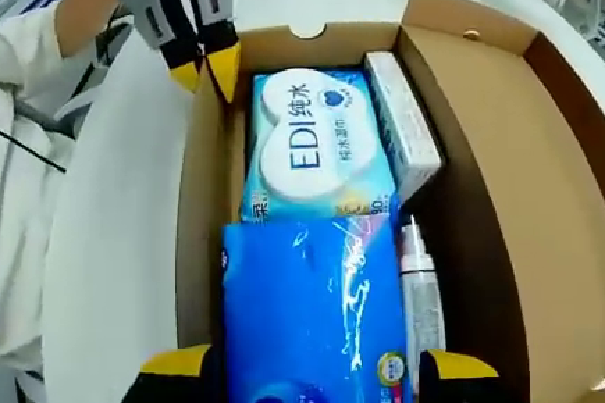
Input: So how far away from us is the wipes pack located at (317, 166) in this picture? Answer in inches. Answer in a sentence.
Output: The wipes pack located at (317, 166) has a depth from the camera of 6.6 in.
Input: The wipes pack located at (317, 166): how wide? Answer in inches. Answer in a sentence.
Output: The width of the wipes pack located at (317, 166) is 3.2 in.
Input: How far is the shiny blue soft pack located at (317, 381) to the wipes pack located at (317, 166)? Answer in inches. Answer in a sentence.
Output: distance from the shiny blue soft pack located at (317, 381) to the wipes pack located at (317, 166) is roughly 4.6 in
